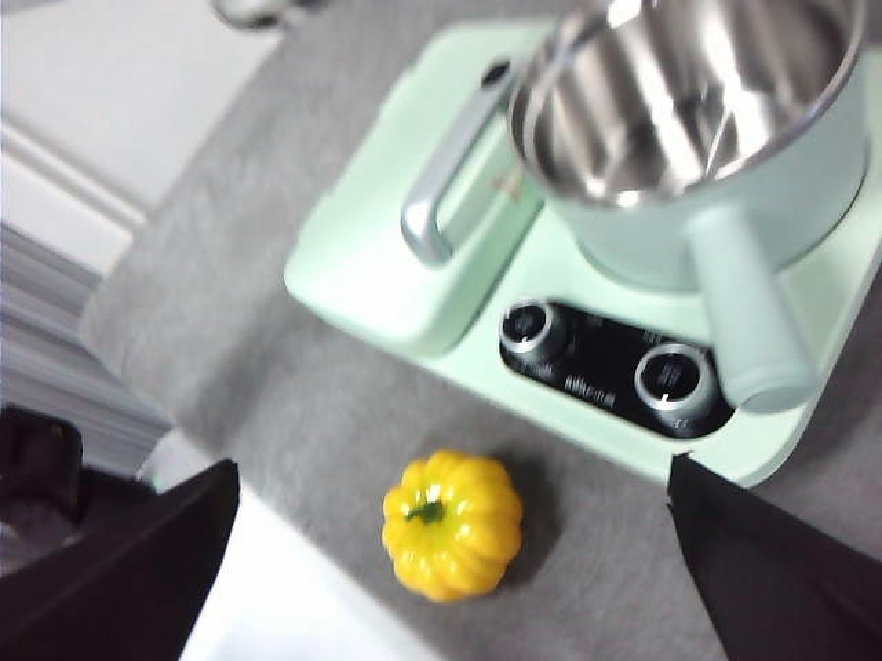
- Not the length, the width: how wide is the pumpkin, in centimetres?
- 8.0cm.
